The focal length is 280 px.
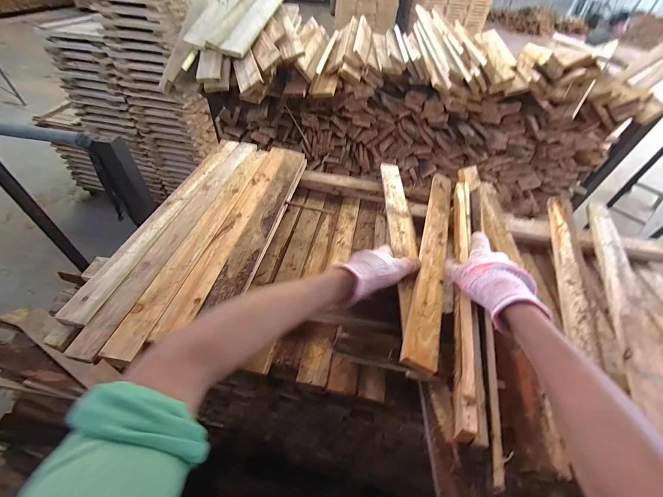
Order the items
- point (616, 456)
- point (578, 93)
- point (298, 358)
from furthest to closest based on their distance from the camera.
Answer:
point (578, 93)
point (298, 358)
point (616, 456)

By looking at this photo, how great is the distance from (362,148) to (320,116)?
0.793 ft

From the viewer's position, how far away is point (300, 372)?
39.1 centimetres

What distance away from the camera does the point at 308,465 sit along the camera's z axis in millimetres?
1178

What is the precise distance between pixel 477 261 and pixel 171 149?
8.909 ft

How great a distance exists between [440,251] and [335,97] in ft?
2.77

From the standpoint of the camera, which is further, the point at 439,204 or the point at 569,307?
the point at 439,204

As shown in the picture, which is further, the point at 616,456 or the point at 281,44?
the point at 281,44

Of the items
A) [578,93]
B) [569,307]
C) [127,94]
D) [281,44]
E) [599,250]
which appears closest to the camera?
[569,307]

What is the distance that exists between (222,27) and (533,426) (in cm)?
123.8

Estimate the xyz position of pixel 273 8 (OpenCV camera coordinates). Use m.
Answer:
(-0.213, -0.875, 1.028)

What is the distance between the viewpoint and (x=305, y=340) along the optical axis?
1.383 ft

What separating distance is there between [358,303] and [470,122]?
108.8 cm

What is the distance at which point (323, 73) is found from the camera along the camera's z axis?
3.436ft

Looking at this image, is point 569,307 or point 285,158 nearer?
point 569,307

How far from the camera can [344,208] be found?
643 mm

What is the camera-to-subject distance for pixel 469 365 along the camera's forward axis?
0.33 m

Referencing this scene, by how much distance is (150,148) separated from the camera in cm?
230.5

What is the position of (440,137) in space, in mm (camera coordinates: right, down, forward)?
(476, -483, 1233)

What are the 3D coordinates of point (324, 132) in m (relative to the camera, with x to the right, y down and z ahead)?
(-0.032, -0.511, 1.244)

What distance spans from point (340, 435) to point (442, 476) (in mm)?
407

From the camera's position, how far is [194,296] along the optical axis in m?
0.39

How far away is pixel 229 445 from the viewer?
4.044 ft
